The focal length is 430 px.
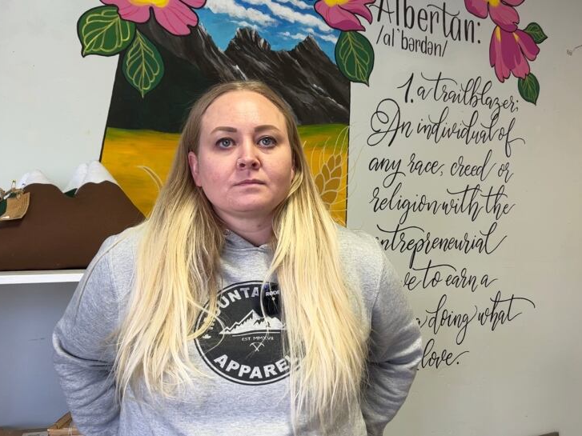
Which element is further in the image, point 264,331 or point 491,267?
point 491,267

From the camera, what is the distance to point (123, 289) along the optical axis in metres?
0.81

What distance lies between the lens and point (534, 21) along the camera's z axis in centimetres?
182

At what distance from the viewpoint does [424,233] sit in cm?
164

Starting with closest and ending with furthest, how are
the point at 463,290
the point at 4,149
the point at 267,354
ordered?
the point at 267,354
the point at 4,149
the point at 463,290

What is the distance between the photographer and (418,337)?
40.7 inches

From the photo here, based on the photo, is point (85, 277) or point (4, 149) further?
point (4, 149)

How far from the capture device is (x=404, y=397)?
1.05m

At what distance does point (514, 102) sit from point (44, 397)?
77.3 inches

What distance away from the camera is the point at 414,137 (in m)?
1.62

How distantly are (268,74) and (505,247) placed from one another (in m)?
1.17

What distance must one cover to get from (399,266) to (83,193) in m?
1.09

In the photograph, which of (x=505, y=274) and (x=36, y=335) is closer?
(x=36, y=335)

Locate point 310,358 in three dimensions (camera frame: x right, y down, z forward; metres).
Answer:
(0.04, 0.26, 0.80)

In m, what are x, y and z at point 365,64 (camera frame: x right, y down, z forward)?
(0.27, -0.55, 1.54)

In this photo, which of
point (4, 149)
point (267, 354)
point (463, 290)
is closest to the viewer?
point (267, 354)

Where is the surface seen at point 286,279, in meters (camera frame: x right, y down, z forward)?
(-0.01, 0.12, 0.85)

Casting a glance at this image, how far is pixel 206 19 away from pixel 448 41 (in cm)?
94

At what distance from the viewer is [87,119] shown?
124cm

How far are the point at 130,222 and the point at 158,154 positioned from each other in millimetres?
310

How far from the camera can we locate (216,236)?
34.2 inches

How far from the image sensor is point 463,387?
170cm

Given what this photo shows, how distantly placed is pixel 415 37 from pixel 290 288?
123 centimetres
